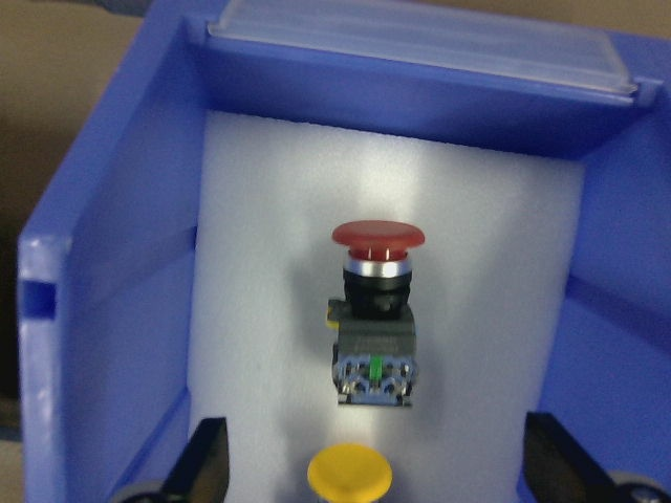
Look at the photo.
How far are the fingers' ends from the red mushroom-capped push button located at (373, 240)? Report lengths in inches. A rough figure will do. Just the number.
3
what's the in-plane offset to the yellow button located at (346, 472) from the tool tip's line
Report lengths in inches. A rough figure will do.
left 0, down 2
